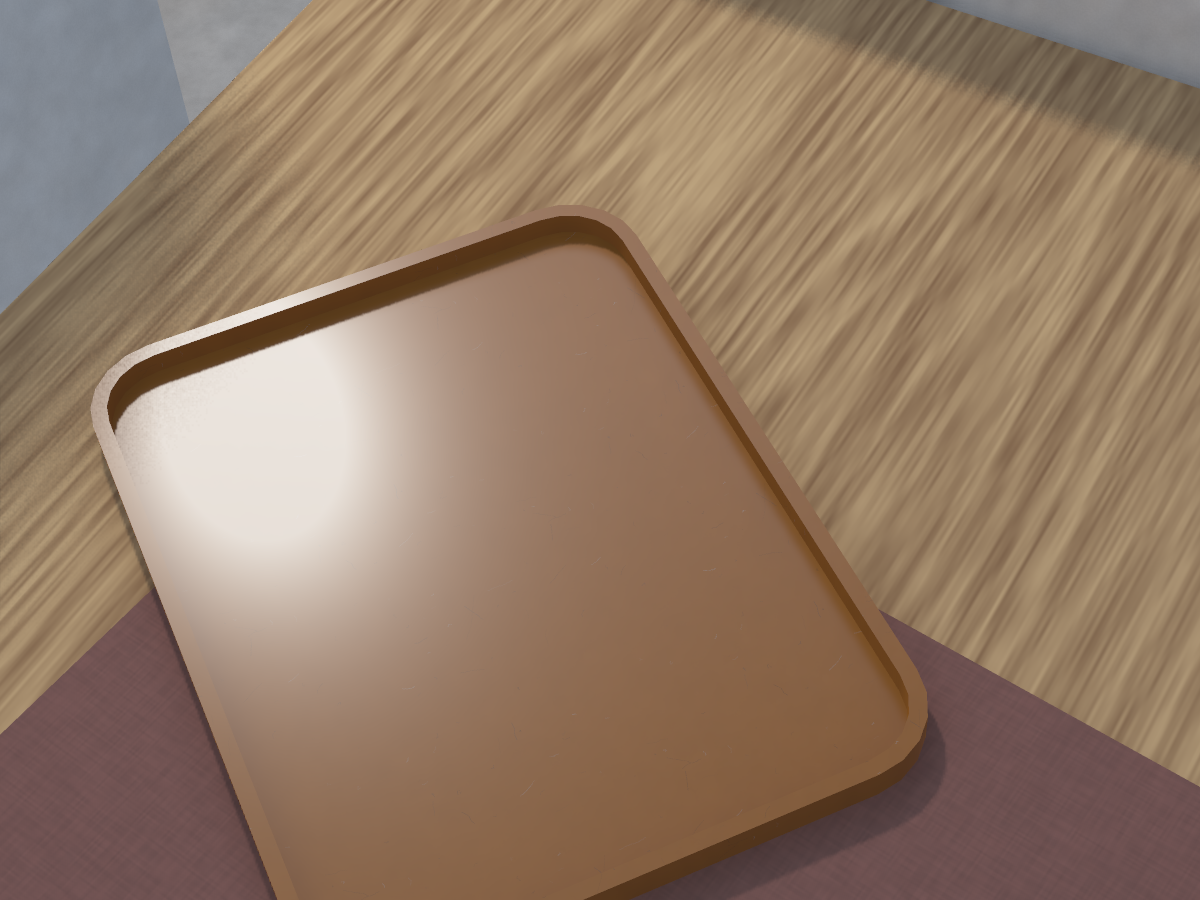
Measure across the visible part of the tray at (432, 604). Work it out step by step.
Actual size ≈ 20.8 cm
Edge pixels: (198, 696), (786, 467)
Size in the image = √((786 - 198)² + (696 - 467)²) = 631 px
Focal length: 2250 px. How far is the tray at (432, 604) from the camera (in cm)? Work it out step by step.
Distance from the camera = focal length × actual size / size in the image = 2250 × 20.8 / 631 = 74.2 cm
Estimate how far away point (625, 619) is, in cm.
73.2
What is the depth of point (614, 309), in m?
0.82
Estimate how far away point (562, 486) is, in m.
0.77
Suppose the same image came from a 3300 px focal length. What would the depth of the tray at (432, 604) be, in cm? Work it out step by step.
Distance from the camera = focal length × actual size / size in the image = 3300 × 20.8 / 631 = 108.8 cm
